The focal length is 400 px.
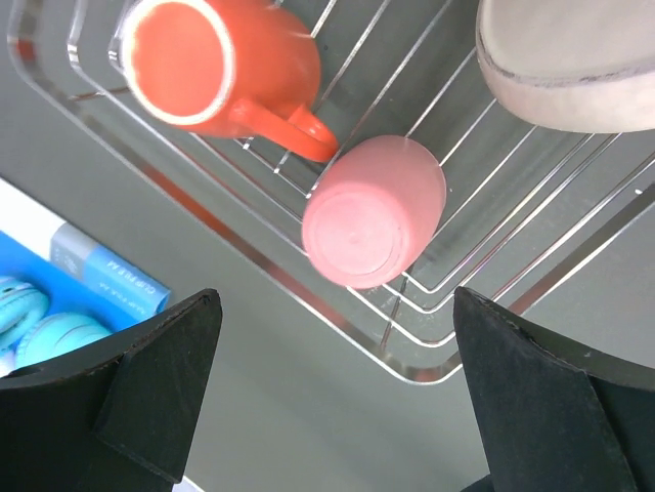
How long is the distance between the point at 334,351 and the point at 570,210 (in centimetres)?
22.4

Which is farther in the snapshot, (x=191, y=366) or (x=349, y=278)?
(x=349, y=278)

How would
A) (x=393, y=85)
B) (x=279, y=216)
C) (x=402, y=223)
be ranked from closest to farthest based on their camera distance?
(x=402, y=223)
(x=393, y=85)
(x=279, y=216)

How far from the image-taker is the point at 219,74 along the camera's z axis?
0.179m

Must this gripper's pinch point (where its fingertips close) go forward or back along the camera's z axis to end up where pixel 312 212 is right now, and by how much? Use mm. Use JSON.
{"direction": "forward", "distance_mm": 38}

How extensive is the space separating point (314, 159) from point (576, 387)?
189 mm

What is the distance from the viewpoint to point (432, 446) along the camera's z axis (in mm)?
379

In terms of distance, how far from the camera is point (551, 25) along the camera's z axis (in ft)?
0.481

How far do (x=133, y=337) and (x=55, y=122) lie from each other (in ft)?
1.184

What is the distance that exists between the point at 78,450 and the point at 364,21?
28.2 cm

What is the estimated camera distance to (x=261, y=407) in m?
0.417

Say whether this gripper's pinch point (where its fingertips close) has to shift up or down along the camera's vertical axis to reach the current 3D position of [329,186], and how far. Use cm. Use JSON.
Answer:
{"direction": "up", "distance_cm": 4.7}

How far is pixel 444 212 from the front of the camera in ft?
0.984

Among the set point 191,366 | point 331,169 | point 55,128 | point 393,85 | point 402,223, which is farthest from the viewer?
point 55,128

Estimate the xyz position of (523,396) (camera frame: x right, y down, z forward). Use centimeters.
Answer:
(4.4, 3.5, 9.2)

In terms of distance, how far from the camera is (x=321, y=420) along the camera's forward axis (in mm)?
403

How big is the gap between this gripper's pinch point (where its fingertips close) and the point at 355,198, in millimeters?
50

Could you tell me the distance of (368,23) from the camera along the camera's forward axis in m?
0.269

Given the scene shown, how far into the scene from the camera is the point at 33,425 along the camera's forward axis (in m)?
0.059

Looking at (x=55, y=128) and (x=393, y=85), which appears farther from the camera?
(x=55, y=128)

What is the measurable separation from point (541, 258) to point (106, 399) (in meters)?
0.277

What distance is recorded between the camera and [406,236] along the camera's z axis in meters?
0.179

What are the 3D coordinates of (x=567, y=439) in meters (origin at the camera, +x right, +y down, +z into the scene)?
(0.044, 0.036, 0.074)

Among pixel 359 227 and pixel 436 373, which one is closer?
pixel 359 227

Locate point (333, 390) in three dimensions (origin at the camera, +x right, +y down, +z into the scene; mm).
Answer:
(0, 138, 385)

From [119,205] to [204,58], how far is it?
0.248 meters

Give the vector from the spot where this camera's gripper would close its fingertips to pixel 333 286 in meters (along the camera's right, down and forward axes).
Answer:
(-0.001, 0.015, 0.196)
